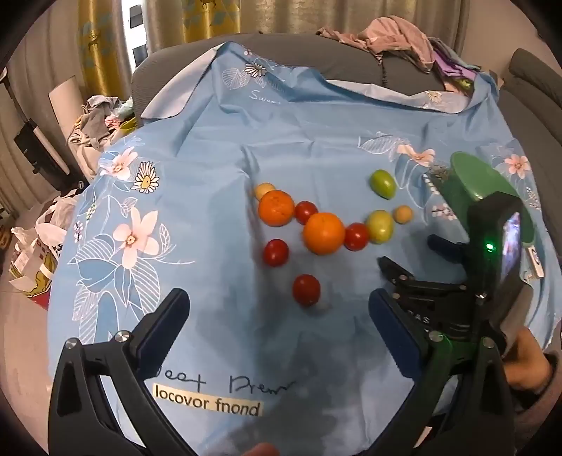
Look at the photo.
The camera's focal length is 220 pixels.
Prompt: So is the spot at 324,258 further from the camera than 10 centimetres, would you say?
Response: Yes.

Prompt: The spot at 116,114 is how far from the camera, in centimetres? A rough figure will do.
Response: About 44 centimetres.

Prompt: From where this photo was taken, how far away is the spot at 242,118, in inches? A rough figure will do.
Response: About 16 inches.

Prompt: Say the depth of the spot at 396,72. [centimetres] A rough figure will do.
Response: About 49 centimetres.

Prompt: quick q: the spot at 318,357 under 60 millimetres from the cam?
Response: No.

